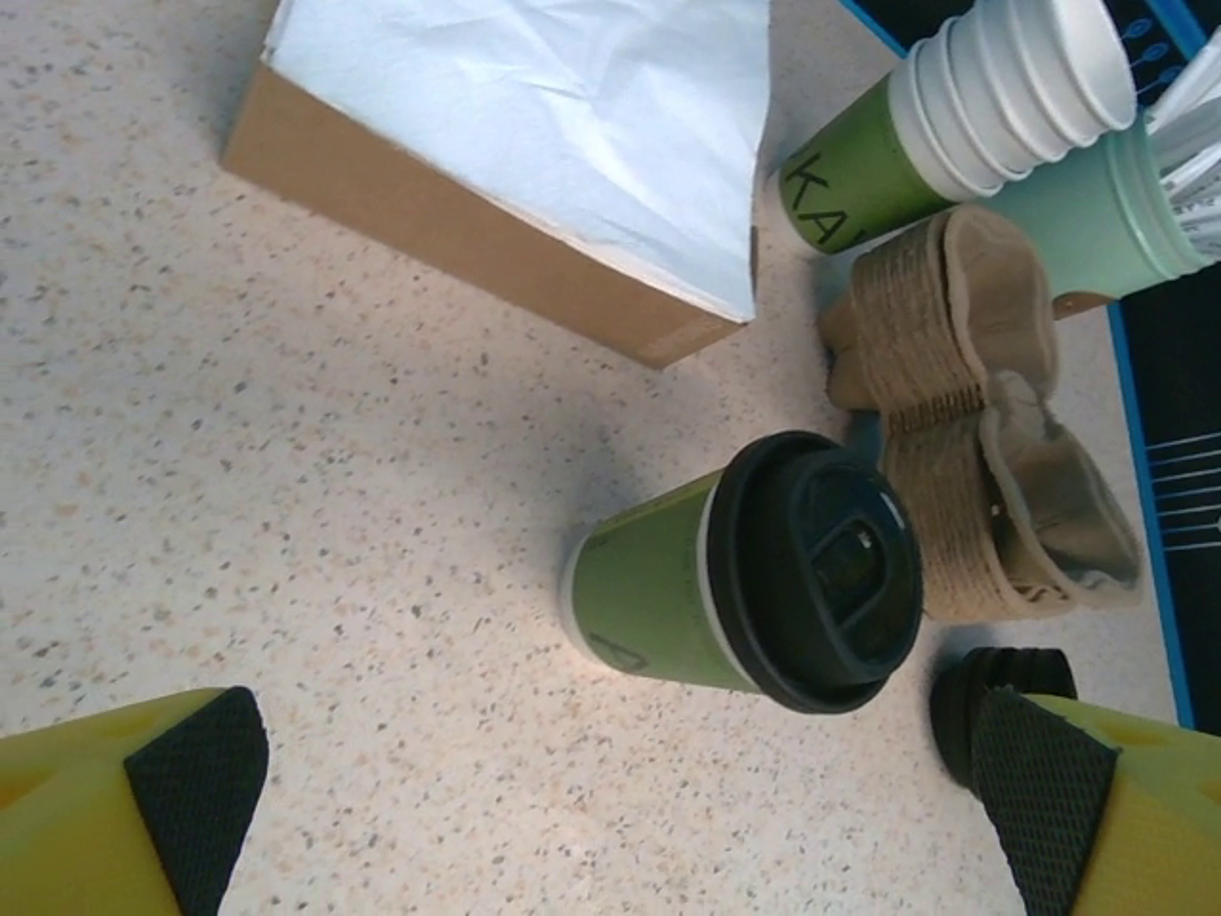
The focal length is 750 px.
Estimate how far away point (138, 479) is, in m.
0.222
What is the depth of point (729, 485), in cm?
22.0
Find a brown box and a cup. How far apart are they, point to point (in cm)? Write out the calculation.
Brown box: pixel (298, 147), depth ≈ 24.2 cm
Cup: pixel (765, 581), depth ≈ 20.9 cm
Offset across the image ≈ 20.0 cm
Depth offset = 24.2 - 20.9 = 3.3 cm
Distance = √(offset across the image² + depth offset²) = √(20.0² + 3.3²) = 20.3 cm
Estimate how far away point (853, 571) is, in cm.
22.6
